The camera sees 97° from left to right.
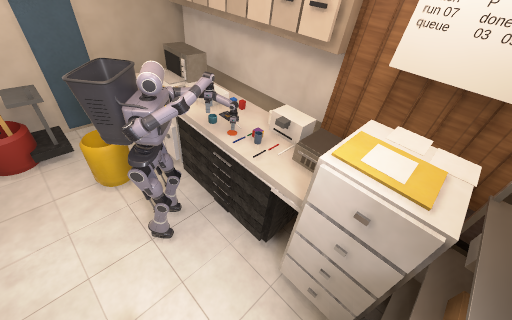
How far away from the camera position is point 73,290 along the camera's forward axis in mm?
1682

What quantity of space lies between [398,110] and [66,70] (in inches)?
140.47

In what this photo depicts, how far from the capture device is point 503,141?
1.415 m

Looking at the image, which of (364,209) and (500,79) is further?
(500,79)

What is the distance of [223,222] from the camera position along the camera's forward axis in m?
2.269

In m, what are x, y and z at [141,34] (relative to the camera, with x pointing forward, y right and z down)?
(3.110, -1.562, -1.713)

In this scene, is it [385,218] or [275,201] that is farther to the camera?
[275,201]

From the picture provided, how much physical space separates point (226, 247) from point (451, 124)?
6.497 ft

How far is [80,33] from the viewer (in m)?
2.644

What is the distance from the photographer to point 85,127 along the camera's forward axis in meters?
3.208

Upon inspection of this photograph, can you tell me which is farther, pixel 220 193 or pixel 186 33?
pixel 186 33

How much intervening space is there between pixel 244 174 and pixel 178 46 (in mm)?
1850

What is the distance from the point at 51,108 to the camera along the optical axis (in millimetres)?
2826

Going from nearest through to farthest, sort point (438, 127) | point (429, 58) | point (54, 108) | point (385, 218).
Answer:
point (385, 218), point (429, 58), point (438, 127), point (54, 108)

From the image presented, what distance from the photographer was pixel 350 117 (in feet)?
6.667

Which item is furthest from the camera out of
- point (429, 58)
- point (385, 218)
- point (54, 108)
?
point (54, 108)

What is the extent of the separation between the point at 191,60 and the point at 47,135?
77.18 inches

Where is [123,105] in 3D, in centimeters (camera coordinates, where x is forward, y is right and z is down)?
(128.7, -74.8, -30.8)

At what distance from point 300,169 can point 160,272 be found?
1395 mm

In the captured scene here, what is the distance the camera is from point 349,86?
1.945 m

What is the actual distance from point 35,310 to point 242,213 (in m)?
1.586

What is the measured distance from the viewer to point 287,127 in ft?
6.265

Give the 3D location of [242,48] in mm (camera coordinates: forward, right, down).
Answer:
(2704, -160, -1323)
